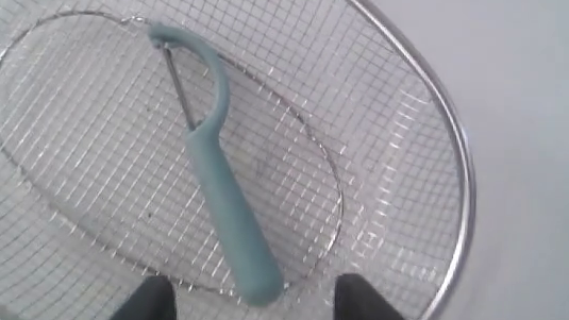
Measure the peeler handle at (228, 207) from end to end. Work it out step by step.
Physical size ≈ 9.6 cm
Opposite edges: (196, 129), (268, 303)
Size in the image = √((268 - 196)² + (303 - 129)²) = 188 px
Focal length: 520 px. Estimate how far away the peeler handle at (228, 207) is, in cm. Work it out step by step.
Depth = focal length × physical size / size in the image = 520 × 9.6 / 188 = 26.6 cm
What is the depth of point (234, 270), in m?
0.261
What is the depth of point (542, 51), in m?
0.308
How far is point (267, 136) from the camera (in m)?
0.294
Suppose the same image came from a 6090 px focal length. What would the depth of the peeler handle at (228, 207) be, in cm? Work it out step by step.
Depth = focal length × physical size / size in the image = 6090 × 9.6 / 188 = 311.0 cm
